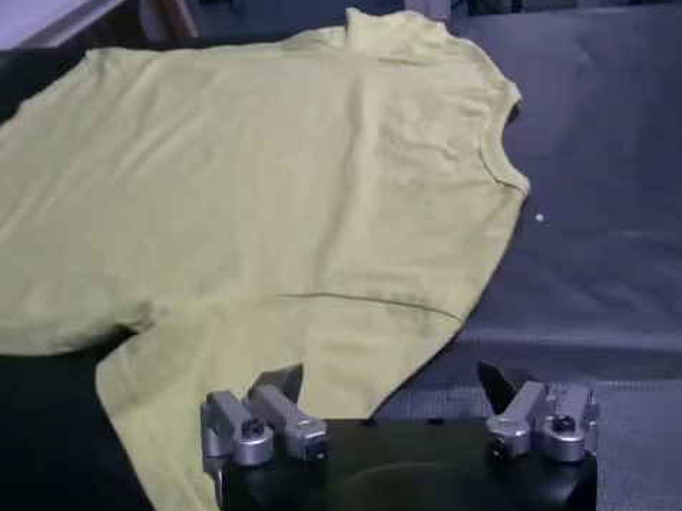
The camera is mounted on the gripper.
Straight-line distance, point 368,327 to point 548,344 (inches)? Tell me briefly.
About 3.8 inches apart.
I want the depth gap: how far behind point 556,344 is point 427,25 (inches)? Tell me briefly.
10.2 inches more distance.
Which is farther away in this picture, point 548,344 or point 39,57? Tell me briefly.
That would be point 39,57.
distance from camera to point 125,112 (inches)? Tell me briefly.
It's 19.2 inches away.
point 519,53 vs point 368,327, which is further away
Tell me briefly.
The farther one is point 519,53.
